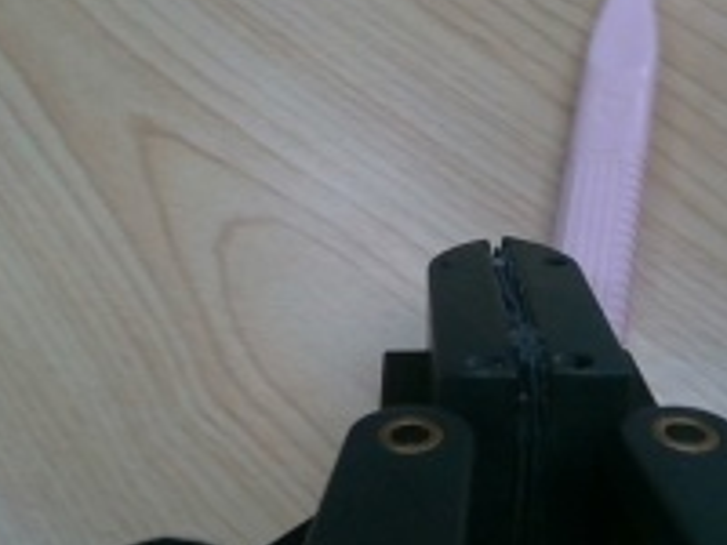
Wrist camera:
Input: Please report the distance between the lens and the point at 616,99. Report lengths in cm. Roughly is fine.
Output: Close to 14 cm.
Input: The spot at 688,397 or the spot at 339,205, which one's closer?
Output: The spot at 688,397 is closer to the camera.
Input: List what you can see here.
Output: A black gripper, a pink ridged object, a wood-grain surface.
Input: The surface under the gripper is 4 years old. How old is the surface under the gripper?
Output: It is 4 years old.
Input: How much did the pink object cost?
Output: The photo doesn't show what it cost.
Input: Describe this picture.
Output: A closed black gripper is held over a wood-grain surface, with a slim, ridged pink object lying partly behind it.
